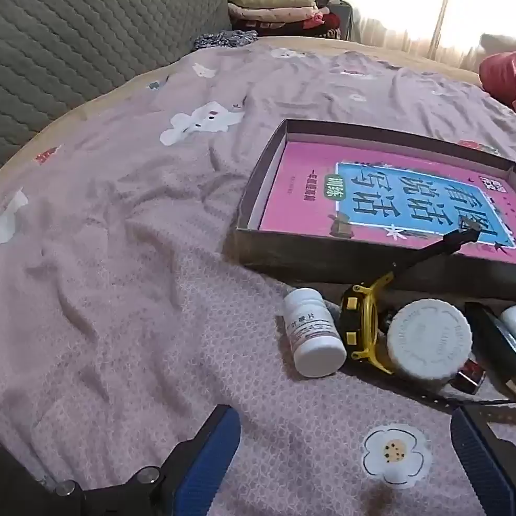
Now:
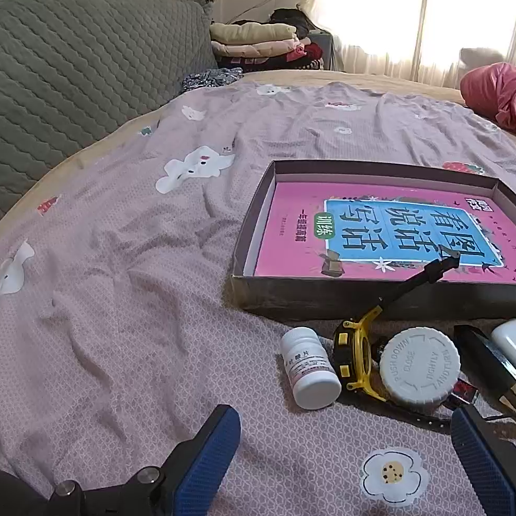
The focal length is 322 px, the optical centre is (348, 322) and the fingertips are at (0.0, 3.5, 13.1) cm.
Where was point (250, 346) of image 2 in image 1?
[249, 305]
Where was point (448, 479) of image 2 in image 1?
[451, 462]
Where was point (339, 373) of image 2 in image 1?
[344, 339]
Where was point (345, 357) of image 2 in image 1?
[352, 324]
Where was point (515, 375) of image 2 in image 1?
out of view
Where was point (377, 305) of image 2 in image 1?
[390, 271]
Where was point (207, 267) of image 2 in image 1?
[208, 221]
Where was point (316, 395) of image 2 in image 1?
[318, 362]
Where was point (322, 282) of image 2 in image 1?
[332, 242]
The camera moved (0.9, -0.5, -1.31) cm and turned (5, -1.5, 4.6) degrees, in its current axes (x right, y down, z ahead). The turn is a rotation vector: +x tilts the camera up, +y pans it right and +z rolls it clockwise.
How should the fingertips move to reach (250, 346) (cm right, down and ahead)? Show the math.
In image 1: (249, 305)
Lens distortion: small
Corrected for the turn = (249, 305) rotated by (-5, 1.5, -4.6) degrees = (258, 341)
Parallax in x = 258 - 250 = 8 px, too small to triangulate
Depth by eye ≈ 20.0 cm
Right of the camera ≈ -6.3 cm
Down from the camera ≈ 1.6 cm
From the fingertips = (right, down, depth) - fingertips = (-6.3, 1.6, 20.0) - (0.0, 3.5, 13.1) = (-6.3, -1.9, 6.9) cm
Between the fingers? no
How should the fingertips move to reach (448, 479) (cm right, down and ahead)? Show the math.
In image 1: (451, 462)
Lens distortion: large, but it mostly cancels out here
Corrected for the turn = (451, 462) rotated by (-5, 1.5, -4.6) degrees = (478, 489)
Parallax in x = 478 - 448 = 30 px
Pixels from centre = 478 - 348 = 130 px
Depth = (focal length · move right - pixels from centre · move ahead) / parallax = (322 · 0.9 - 130 · (-1.31)) / 30 = (289.8 - (-170.3)) / 30 = 460.1 / 30 = 15.3 cm
Right of the camera ≈ 5.4 cm
Down from the camera ≈ 8.5 cm
From the fingertips = (right, down, depth) - fingertips = (5.4, 8.5, 15.3) - (0.0, 3.5, 13.1) = (5.4, 5.0, 2.2) cm
Between the fingers? no
